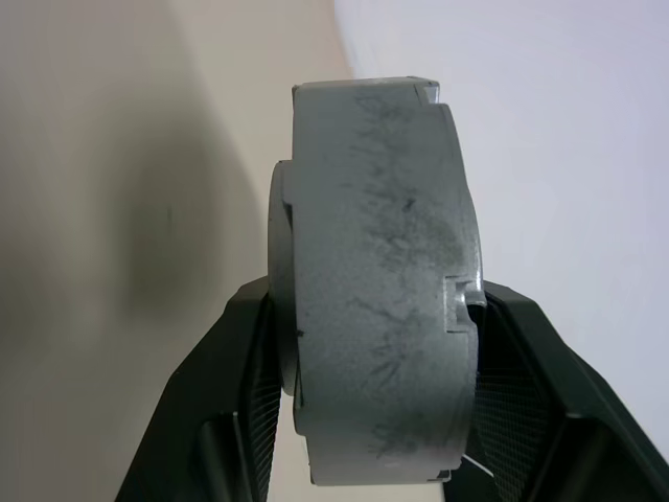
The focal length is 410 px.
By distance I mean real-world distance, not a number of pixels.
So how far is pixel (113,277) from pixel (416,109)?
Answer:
8.7 cm.
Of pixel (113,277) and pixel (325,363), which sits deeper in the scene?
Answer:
Pixel (113,277).
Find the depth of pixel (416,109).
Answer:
7.9 cm.
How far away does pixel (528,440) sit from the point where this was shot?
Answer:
6.4 cm.
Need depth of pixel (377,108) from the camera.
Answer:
7.9 cm.
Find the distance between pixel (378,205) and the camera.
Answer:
7.0 cm.
